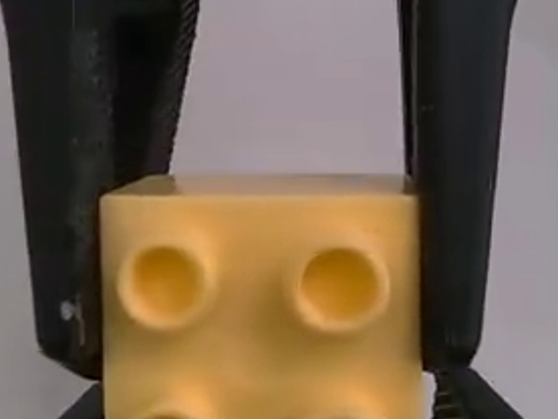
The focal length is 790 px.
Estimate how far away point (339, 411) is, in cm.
7.2
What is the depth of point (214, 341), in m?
0.075
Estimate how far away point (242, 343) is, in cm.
7.5
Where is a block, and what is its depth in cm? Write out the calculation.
Location: (262, 377)
Opposite edges: (103, 383), (424, 383)
Span in pixels = 424 - 103 = 321 px
True span ≈ 3.1 cm
Depth = focal length · true span / span in pixels = 790 · 3.1 / 321 = 7.6 cm
